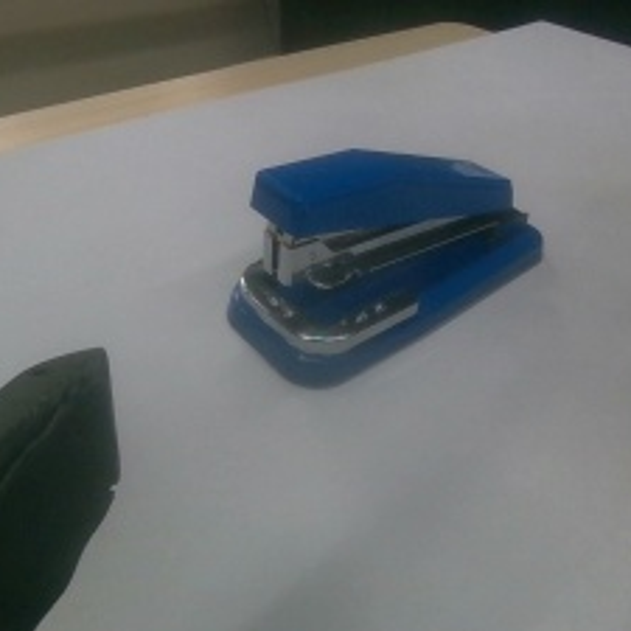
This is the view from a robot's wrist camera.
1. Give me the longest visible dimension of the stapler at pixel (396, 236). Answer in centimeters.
11.3 cm
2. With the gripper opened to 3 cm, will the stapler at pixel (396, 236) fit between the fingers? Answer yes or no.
no
